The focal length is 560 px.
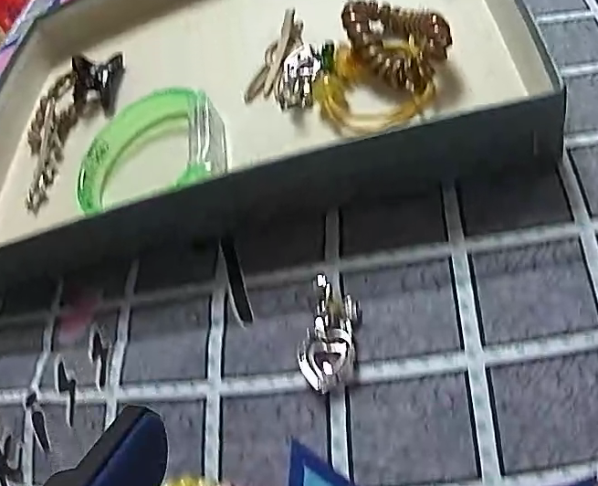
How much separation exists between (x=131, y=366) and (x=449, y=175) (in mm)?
134

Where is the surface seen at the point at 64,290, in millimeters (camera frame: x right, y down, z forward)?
(-106, 20, 236)

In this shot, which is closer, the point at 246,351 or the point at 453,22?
the point at 246,351

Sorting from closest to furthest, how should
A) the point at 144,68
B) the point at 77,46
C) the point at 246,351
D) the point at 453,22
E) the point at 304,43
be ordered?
the point at 246,351 < the point at 453,22 < the point at 304,43 < the point at 144,68 < the point at 77,46

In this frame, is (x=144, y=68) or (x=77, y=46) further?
(x=77, y=46)

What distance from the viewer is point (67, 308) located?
0.753ft

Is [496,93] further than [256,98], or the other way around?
[256,98]

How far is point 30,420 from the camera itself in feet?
0.670

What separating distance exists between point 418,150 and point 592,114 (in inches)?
3.03

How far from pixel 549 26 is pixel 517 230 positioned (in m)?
0.114

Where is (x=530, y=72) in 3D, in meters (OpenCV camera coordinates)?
(0.086, -0.066, 0.193)

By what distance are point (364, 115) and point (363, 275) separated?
0.229ft

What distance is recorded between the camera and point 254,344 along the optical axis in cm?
18.8

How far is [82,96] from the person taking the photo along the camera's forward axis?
30.4 cm

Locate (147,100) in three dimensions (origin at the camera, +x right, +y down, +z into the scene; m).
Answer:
(-0.074, -0.067, 0.256)

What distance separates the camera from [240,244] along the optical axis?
0.213 m

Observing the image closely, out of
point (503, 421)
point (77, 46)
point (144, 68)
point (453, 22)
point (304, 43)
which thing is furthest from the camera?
point (77, 46)

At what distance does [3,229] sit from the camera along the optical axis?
10.92 inches

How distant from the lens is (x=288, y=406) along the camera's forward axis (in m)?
0.172

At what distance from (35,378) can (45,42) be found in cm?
24.9

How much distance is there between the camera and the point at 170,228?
20.7 cm

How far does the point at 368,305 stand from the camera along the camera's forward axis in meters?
0.180

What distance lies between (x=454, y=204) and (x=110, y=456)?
0.141 metres
